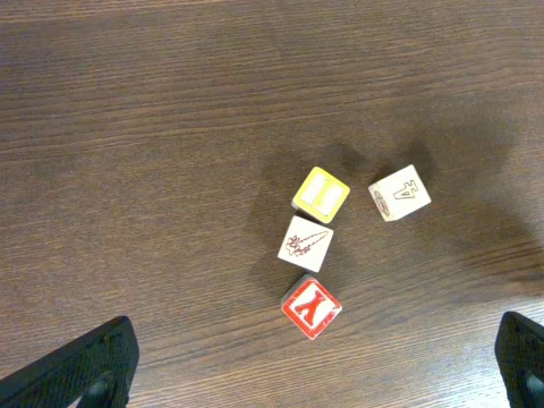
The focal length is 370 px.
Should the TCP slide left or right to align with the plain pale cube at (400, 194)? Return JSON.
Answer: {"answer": "right"}
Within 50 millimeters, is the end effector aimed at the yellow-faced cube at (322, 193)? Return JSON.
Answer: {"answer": true}
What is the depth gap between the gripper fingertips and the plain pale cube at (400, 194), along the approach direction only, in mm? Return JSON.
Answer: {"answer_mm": 166}
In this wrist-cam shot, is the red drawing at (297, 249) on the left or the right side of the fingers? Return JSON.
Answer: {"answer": "left"}
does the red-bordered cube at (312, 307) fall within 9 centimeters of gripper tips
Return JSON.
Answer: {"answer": false}
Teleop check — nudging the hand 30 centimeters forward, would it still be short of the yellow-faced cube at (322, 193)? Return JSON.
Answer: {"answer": false}
